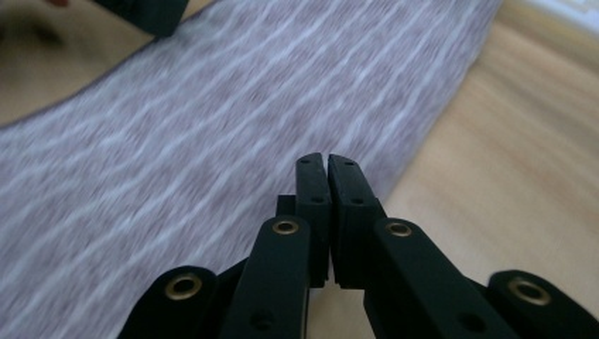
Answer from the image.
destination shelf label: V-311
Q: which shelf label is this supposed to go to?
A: shelf V-311
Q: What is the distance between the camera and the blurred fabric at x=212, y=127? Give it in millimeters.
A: 131 millimeters
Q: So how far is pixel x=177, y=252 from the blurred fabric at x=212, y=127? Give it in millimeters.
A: 55 millimeters
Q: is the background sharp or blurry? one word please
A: blurry
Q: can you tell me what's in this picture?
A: a closed black gripper points toward a striped greyish cloth lying on a light wood-look surface, with part of another dark object at the top left.
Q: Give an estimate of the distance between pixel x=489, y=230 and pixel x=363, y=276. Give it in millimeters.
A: 73 millimeters
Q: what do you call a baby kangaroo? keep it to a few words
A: a joey
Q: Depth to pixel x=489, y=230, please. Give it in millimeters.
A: 120 millimeters
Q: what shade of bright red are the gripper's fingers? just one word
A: black
